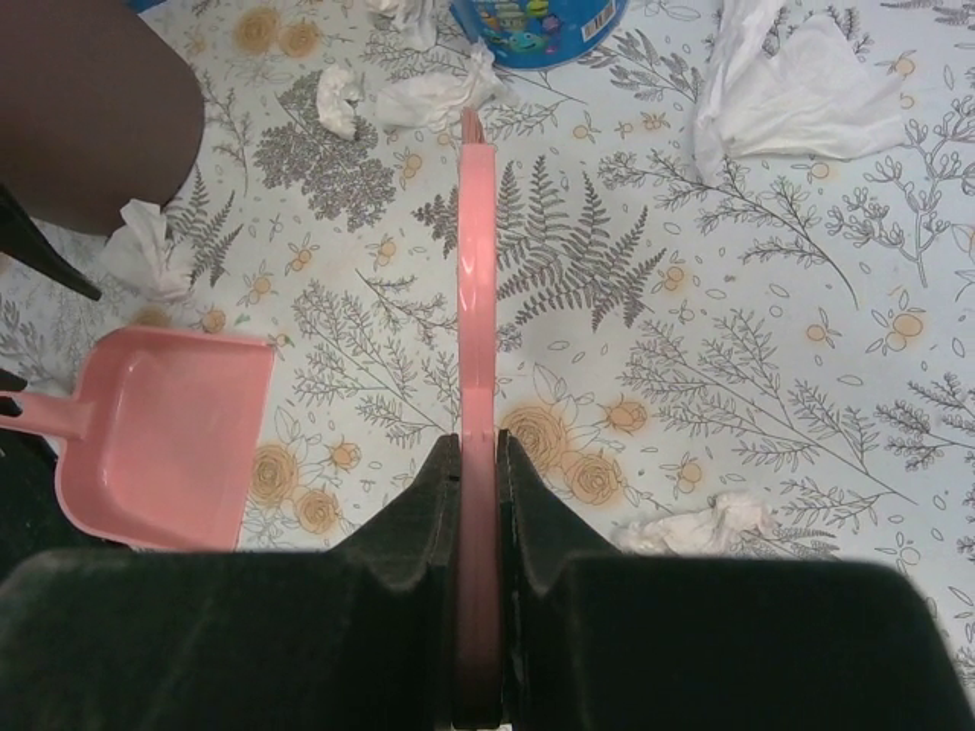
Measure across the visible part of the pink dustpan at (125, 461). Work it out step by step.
True size ≈ 13.9 cm
Endpoints: (115, 540), (143, 328)
Size in the image = sqrt((143 - 115)^2 + (540 - 328)^2) = 214 px
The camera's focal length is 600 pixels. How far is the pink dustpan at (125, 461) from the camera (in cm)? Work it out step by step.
Depth = focal length * true size / size in the image = 600 * 13.9 / 214 = 39.0 cm
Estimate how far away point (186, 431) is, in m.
0.405
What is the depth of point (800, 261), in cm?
31.7
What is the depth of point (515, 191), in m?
0.367
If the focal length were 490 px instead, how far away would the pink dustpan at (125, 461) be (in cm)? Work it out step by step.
Depth = focal length * true size / size in the image = 490 * 13.9 / 214 = 31.8 cm
